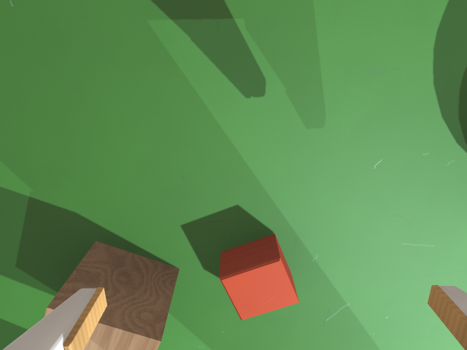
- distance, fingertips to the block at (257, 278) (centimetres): 5
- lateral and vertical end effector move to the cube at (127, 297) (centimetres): left: 6; down: 3
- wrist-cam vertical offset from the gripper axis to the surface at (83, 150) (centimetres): up: 3
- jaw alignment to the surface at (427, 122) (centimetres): right: 8; up: 5
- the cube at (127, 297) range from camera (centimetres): 15
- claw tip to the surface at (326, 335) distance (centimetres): 13
